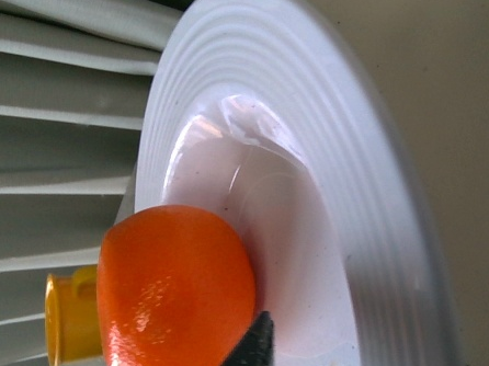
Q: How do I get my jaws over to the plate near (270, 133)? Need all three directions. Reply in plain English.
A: Move 1.7 centimetres to the left, 2.8 centimetres up and 5.3 centimetres forward.
